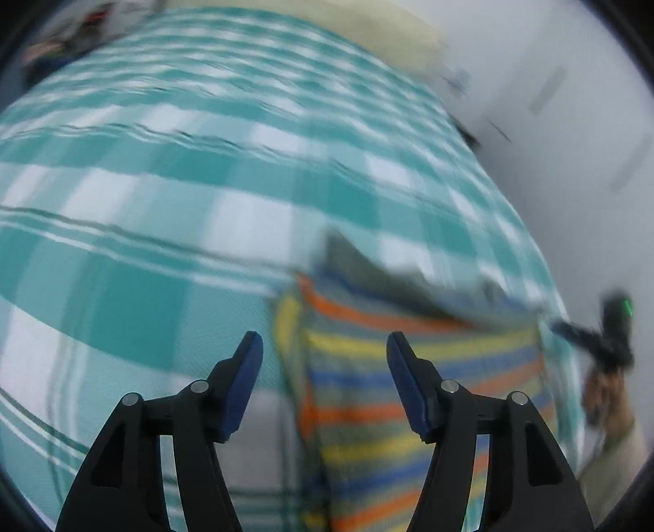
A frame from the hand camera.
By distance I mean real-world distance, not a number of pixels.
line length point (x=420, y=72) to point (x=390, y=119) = 91.7 centimetres.
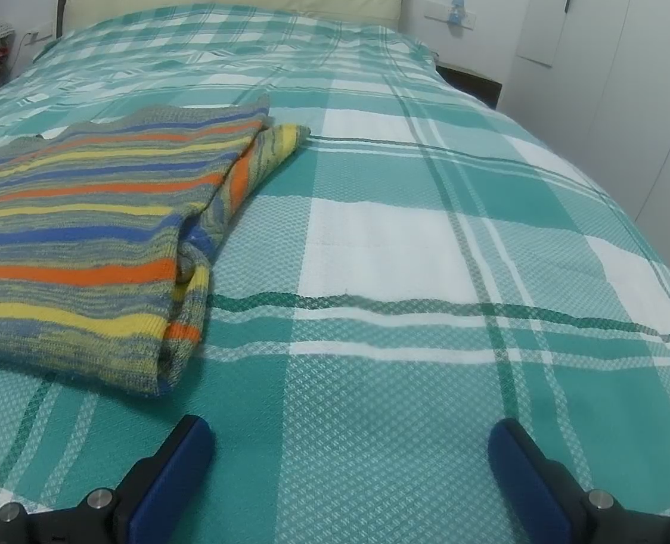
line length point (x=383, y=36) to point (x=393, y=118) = 111.8 centimetres.
